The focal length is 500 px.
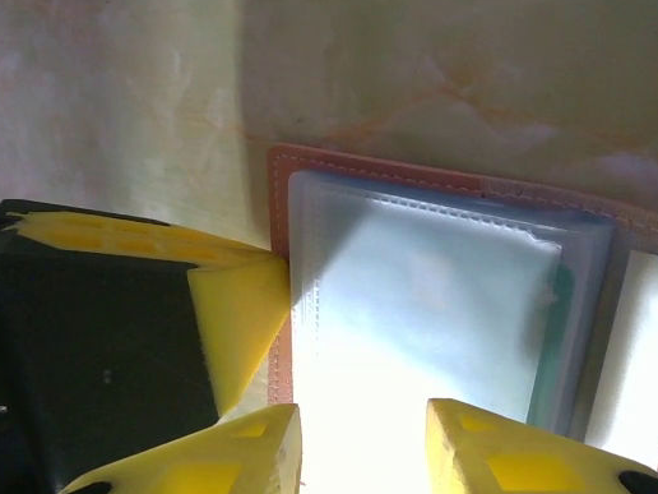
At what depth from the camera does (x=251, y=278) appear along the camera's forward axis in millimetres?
118

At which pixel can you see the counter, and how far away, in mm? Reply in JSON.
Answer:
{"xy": [96, 77], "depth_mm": 173}

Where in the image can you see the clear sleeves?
[427, 294]

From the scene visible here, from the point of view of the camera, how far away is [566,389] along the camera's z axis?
91mm

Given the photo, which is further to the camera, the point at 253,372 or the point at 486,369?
the point at 253,372

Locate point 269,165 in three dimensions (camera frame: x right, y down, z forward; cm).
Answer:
(-1.6, -2.2, 13.5)

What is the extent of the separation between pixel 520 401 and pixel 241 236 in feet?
0.298

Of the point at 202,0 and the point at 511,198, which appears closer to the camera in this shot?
the point at 511,198

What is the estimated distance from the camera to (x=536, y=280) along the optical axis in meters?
0.084

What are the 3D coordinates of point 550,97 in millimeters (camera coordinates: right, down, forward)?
(40, -27, 87)

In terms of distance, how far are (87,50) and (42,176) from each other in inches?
2.87

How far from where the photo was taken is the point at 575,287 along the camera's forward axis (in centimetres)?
8.1

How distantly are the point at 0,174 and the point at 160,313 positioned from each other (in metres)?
0.197

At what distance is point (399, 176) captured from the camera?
11.1 cm

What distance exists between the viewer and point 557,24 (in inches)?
3.27

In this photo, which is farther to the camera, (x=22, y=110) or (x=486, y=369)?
(x=22, y=110)

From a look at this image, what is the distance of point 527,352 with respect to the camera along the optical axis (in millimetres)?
90

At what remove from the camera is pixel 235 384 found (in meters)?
0.113
